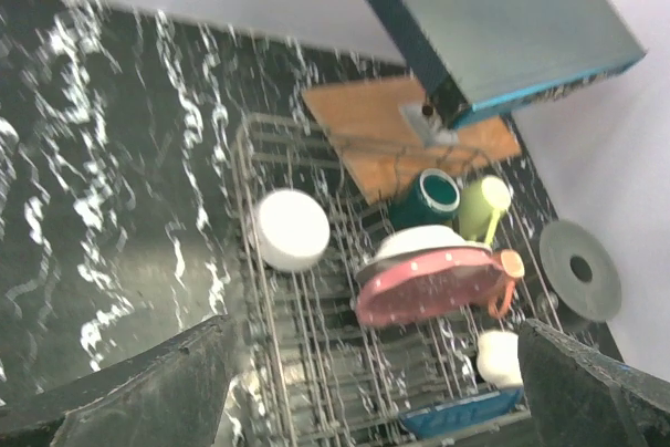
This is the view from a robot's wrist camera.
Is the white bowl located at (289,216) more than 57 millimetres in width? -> yes
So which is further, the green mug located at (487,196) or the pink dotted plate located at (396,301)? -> green mug
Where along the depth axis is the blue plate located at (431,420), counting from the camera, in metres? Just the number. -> 0.499
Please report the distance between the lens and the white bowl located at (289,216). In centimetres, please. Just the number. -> 60.0
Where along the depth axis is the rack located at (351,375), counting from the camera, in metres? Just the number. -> 0.620
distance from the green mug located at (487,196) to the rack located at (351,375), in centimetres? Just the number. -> 34.2
